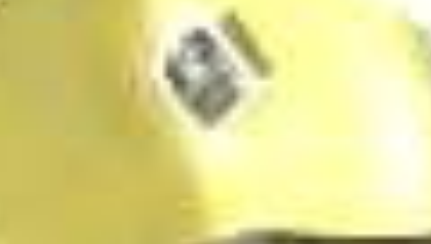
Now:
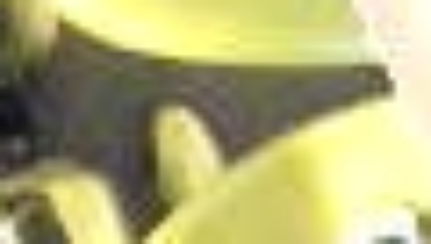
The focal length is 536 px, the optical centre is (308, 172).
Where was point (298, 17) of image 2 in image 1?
out of view
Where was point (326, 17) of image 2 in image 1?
out of view
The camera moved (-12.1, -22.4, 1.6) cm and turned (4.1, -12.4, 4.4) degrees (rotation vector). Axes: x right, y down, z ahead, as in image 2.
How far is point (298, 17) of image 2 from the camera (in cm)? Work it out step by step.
Same point in image 1: out of view, so can't triangulate
Depth by eye ≈ 41.8 cm
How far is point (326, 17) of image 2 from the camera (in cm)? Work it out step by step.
Same point in image 1: out of view, so can't triangulate
Depth by eye ≈ 42.9 cm
